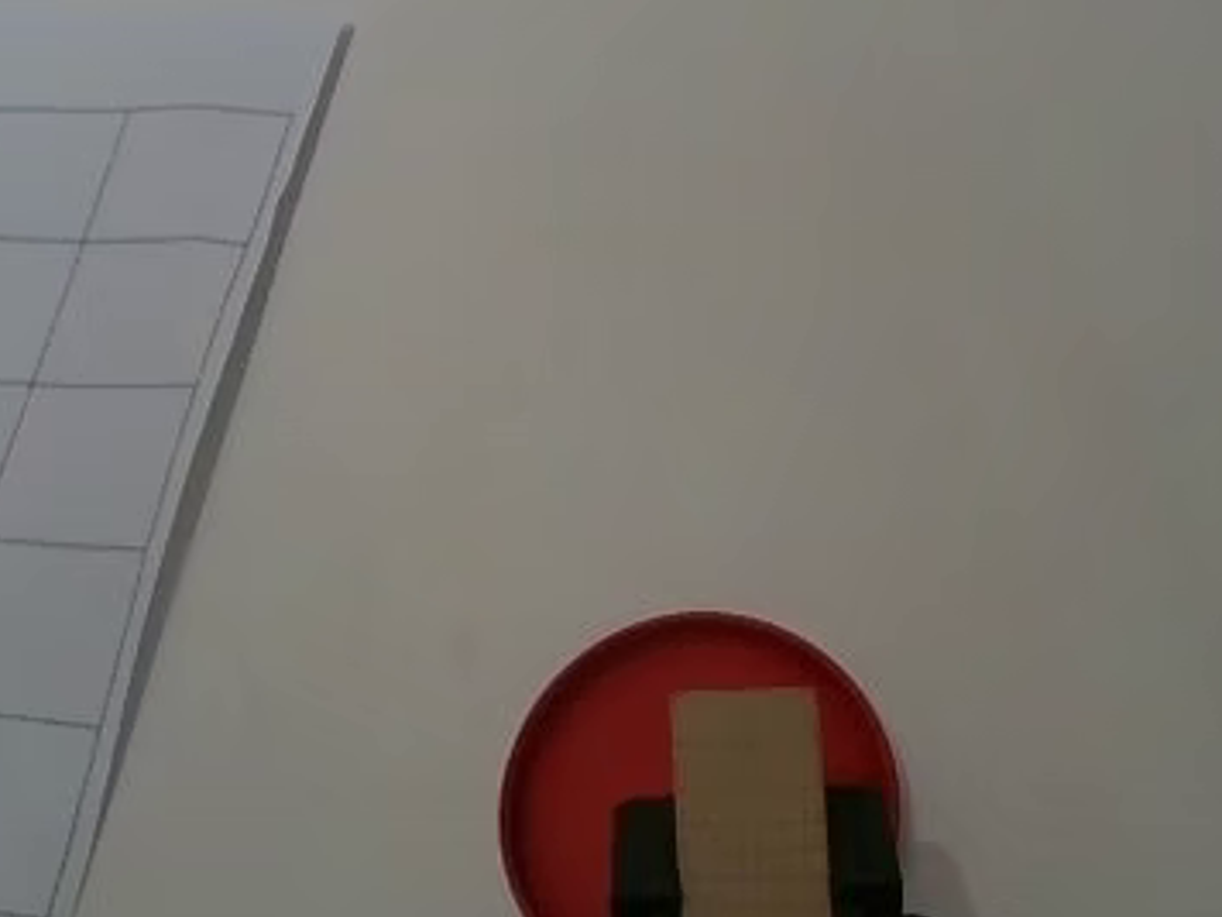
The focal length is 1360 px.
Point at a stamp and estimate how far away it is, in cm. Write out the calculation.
Pixel: (753, 884)
Opposite edges: (682, 894), (830, 884)
Size in the image = sqrt((830 - 682)^2 + (894 - 884)^2) = 148 px
Physical size: about 1.7 cm
Distance = focal length * physical size / size in the image = 1360 * 1.7 / 148 = 15.6 cm
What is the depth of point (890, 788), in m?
0.218
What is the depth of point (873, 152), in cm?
27.4
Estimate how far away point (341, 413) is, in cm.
26.6
